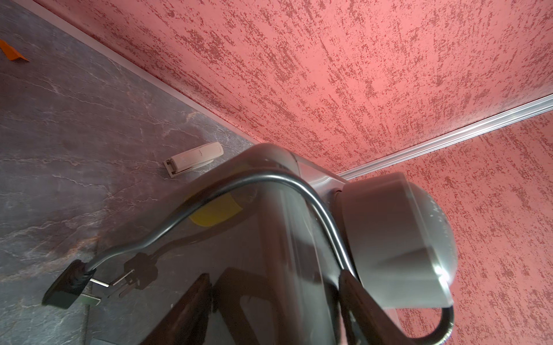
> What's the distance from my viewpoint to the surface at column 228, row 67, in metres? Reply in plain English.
From the lens, the surface at column 228, row 67 is about 0.388 metres away.
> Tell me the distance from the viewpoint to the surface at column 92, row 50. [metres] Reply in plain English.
The surface at column 92, row 50 is at a depth of 0.296 metres.
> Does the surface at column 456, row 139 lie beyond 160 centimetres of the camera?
nope
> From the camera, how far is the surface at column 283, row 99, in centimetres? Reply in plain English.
Relative to the camera, the surface at column 283, row 99 sits at a depth of 47.4 centimetres.
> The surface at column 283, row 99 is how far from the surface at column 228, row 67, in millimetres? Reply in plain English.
The segment joining the surface at column 228, row 67 and the surface at column 283, row 99 has a length of 145 millimetres.
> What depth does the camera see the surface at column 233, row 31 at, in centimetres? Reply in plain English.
The surface at column 233, row 31 sits 33.0 centimetres from the camera.
